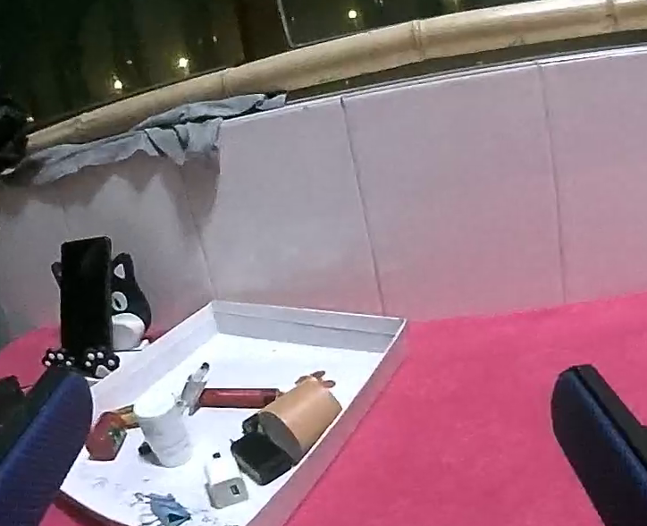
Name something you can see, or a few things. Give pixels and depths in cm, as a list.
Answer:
- white cup (163, 430): 41.6 cm
- white charger cube (226, 486): 37.5 cm
- brown cardboard roll (305, 412): 40.7 cm

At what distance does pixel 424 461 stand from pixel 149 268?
0.420 meters

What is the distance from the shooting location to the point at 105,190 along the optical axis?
25.02 inches

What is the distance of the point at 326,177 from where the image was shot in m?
0.560

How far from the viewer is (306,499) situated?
0.379 metres

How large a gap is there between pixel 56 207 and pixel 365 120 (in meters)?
0.424

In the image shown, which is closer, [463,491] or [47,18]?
[463,491]

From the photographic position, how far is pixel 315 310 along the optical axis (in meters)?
0.575

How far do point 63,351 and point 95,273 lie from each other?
0.100 m

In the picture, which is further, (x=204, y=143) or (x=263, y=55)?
(x=263, y=55)

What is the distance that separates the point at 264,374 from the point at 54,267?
303 millimetres

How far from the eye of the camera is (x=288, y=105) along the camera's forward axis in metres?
0.561

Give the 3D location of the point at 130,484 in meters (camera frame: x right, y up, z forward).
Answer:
(-0.160, -0.190, 0.418)

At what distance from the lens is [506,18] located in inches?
19.15

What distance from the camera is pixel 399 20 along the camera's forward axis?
0.674 metres

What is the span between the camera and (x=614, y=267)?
1.684 feet

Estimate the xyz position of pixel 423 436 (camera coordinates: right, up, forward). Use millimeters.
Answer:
(78, -138, 416)

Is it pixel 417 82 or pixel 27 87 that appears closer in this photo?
pixel 417 82
